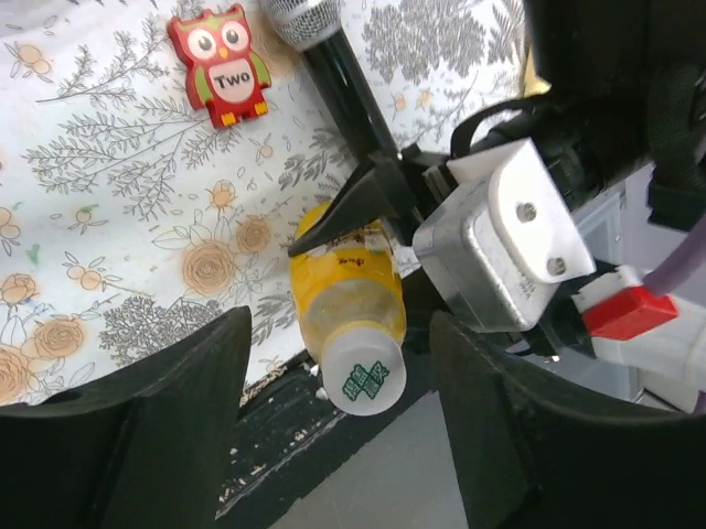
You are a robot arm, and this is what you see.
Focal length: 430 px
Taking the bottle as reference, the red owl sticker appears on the left side in the photo.
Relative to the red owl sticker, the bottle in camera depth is closer.
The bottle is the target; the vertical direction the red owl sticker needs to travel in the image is down.
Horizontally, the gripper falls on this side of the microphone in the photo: right
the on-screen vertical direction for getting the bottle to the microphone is up
